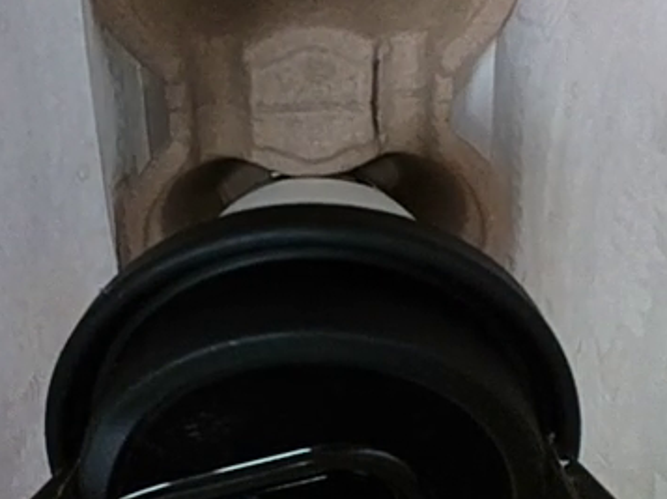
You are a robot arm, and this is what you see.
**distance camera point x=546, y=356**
9.3 centimetres

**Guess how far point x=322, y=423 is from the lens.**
8.0 centimetres

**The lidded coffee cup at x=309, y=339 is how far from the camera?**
7.5 centimetres

